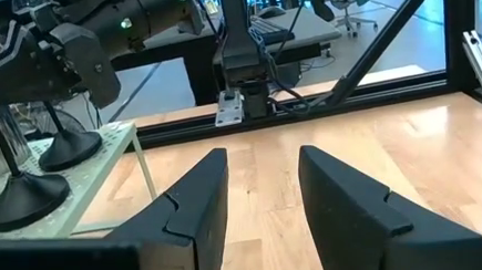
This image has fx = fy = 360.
1. What's the along-axis gap between the gripper tips and the stand at (24, 204)? Use a full sentence.
The remaining forward travel before the fingers are even with the stand at (24, 204) is 0.14 m.
2. Tell me the sideways distance I'd have to cover to line up with the stand at (24, 204). Use a full sentence.
The TCP must translate sideways to align with the stand at (24, 204), by 0.17 m to the left.
3. In the wrist camera, up or down from the end effector centerline, how far is the stand at (24, 204)? Use a full sentence.
To line the gripper up with the stand at (24, 204) in its own frame, it must move 0.12 m down.
